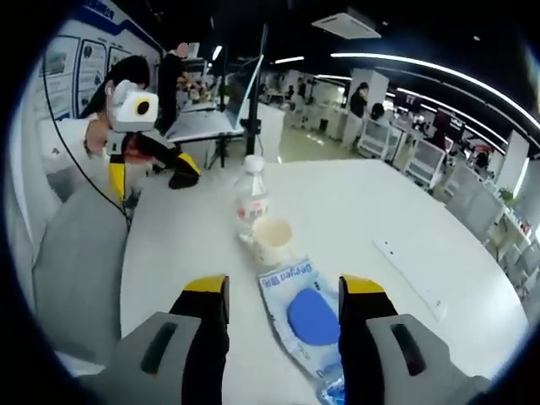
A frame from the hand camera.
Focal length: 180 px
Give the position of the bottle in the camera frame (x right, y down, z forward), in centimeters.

(-4.8, -1.6, 29.1)

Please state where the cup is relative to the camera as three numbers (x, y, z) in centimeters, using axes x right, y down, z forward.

(-1.1, 5.8, 29.2)

